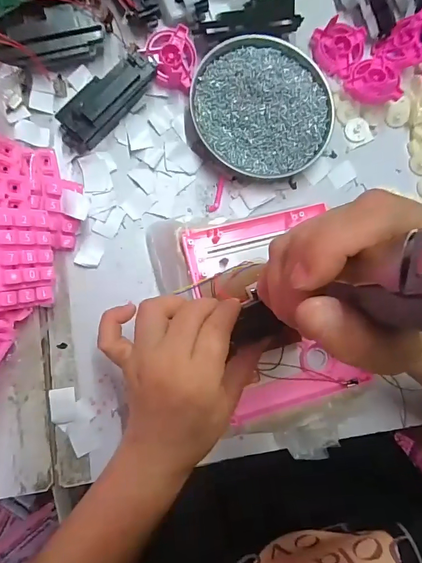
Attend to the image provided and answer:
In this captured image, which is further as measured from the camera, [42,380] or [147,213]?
[147,213]

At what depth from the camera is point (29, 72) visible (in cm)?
33.3

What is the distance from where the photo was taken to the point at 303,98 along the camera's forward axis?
35.5 centimetres

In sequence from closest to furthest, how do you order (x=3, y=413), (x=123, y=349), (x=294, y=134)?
(x=123, y=349) < (x=3, y=413) < (x=294, y=134)

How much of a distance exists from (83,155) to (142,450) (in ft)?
0.845

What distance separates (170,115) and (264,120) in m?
0.089

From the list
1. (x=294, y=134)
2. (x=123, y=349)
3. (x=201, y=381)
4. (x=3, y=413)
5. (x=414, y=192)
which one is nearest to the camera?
(x=201, y=381)

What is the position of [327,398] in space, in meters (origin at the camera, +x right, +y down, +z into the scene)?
(0.100, 0.101, 0.323)

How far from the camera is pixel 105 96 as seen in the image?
32.2 cm

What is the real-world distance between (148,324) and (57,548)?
0.174m

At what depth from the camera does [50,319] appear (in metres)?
0.331

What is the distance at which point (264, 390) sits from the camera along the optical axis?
32.1 cm

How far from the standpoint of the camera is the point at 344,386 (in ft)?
1.057

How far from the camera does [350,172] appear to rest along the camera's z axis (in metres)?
0.387

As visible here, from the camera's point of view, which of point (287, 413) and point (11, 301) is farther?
point (287, 413)

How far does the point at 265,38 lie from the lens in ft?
1.182

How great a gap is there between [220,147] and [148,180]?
0.073m

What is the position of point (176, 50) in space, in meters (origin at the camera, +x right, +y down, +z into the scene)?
(-0.033, -0.215, 0.352)

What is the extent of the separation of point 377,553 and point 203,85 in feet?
1.265

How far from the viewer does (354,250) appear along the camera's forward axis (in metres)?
0.137

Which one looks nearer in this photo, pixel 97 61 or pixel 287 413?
pixel 287 413

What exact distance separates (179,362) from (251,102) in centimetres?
25.4

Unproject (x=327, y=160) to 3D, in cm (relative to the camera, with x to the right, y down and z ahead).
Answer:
(11.8, -12.2, 38.2)
